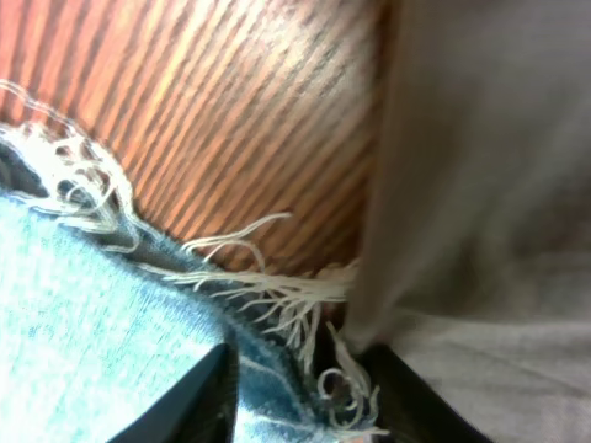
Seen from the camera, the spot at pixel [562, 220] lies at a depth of 0.069 m.
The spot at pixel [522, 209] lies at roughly 0.069 m from the camera.
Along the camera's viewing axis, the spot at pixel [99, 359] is 0.113 m out.
